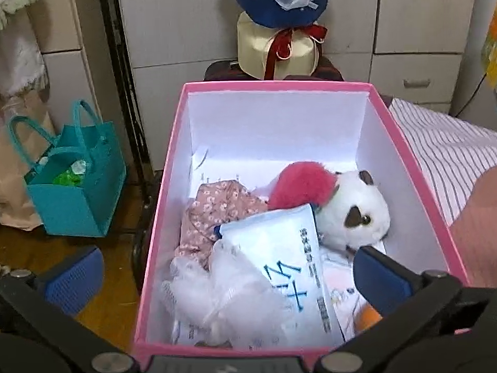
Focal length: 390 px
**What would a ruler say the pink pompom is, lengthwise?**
The actual length of the pink pompom is close to 56 mm.

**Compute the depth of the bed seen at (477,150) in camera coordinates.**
Along the camera's viewing axis, the bed is 468 mm out.

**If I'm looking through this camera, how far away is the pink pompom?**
The pink pompom appears at a camera distance of 322 mm.

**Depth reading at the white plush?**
Along the camera's viewing axis, the white plush is 310 mm out.

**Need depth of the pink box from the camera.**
The pink box sits 276 mm from the camera.

